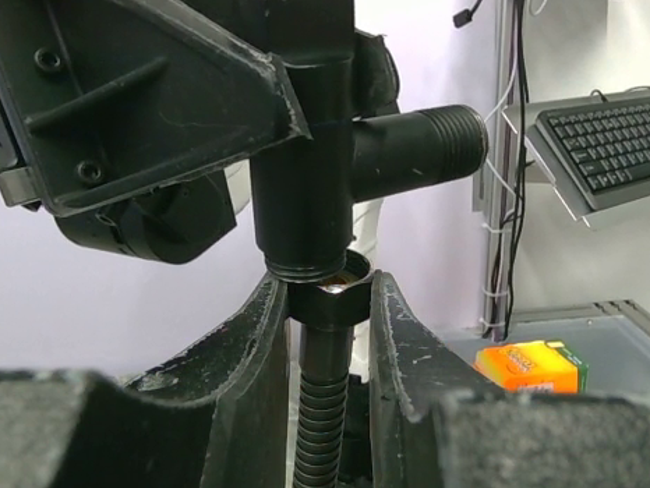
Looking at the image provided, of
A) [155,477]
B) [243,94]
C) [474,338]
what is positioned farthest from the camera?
[474,338]

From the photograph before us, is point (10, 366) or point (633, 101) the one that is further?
point (10, 366)

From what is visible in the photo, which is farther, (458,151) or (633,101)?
(633,101)

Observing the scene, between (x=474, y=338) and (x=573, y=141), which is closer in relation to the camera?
(x=573, y=141)

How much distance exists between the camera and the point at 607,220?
619mm

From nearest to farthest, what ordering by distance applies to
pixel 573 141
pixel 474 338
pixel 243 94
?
pixel 243 94 → pixel 573 141 → pixel 474 338

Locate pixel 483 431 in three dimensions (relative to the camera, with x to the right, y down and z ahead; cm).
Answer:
(0.9, 1.1, 3.2)

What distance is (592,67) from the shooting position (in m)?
0.856

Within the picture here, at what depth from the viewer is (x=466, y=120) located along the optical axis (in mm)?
136

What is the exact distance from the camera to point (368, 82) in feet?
0.388

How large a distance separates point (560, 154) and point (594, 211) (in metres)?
0.082

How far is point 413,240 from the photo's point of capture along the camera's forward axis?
2.844 ft

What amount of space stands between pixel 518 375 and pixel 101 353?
63.2 cm

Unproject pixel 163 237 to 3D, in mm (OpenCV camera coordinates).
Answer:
(-78, -3, 271)

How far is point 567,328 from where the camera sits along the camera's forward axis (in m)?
0.900

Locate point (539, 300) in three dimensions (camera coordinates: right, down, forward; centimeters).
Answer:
(39.5, 10.4, 98.7)

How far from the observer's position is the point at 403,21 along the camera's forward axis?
0.764 metres

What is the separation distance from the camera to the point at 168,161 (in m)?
0.128

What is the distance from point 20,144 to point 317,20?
0.291ft

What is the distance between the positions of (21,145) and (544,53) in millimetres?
869

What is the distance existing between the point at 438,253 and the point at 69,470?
34.18 inches

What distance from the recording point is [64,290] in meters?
0.851
